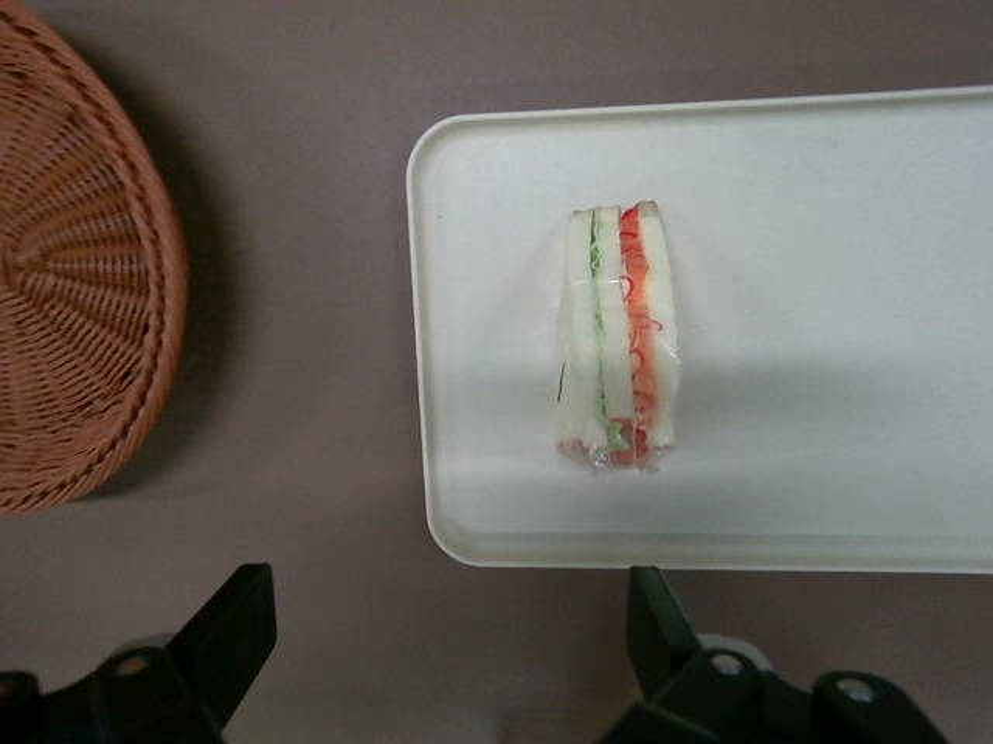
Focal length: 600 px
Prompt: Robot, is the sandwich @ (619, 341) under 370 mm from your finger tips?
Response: Yes

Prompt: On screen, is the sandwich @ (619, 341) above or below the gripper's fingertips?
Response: Above

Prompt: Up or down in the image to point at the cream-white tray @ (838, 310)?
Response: Up

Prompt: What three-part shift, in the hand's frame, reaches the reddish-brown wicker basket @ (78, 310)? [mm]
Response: Left: 243 mm, up: 60 mm, forward: 213 mm

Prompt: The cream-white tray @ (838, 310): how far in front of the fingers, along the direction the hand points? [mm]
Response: 181 mm

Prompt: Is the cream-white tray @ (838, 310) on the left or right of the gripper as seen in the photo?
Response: Right

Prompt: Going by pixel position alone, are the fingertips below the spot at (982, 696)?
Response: No

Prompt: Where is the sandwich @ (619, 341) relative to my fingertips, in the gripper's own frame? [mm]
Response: Right: 67 mm, up: 50 mm, forward: 122 mm

